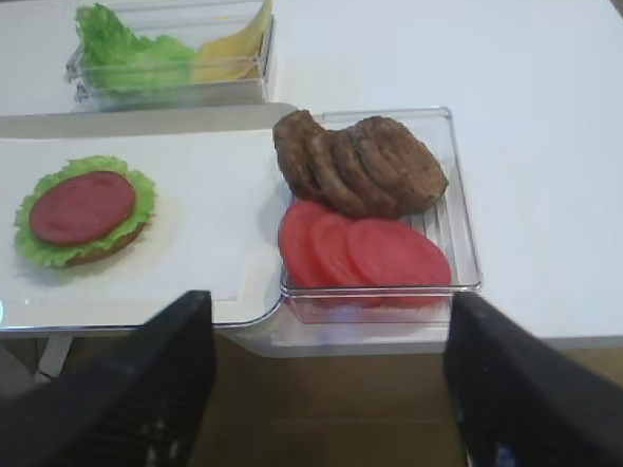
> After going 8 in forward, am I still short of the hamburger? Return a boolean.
true
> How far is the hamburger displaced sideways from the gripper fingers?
left 7.9 in
